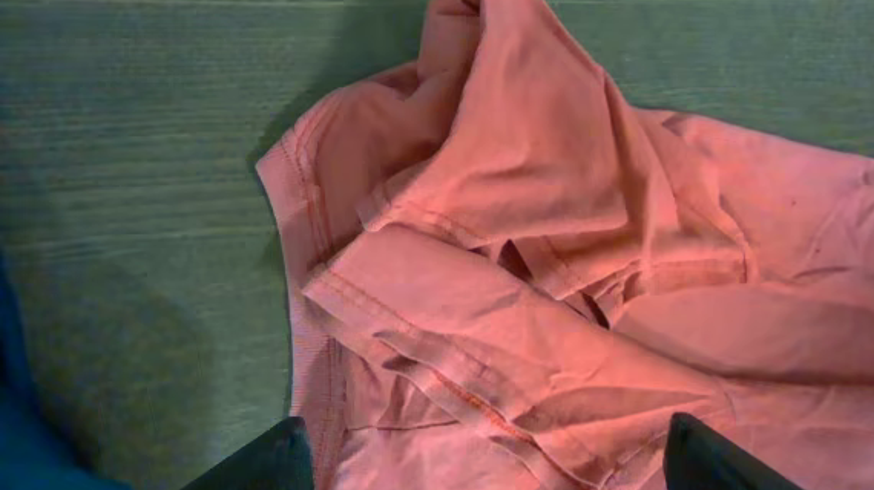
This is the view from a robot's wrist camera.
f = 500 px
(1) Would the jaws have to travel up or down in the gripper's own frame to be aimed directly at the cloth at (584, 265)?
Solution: down
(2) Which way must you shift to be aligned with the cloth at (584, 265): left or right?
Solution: right
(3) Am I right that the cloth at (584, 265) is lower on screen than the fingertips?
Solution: no
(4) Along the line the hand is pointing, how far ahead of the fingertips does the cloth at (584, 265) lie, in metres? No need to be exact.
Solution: 0.14
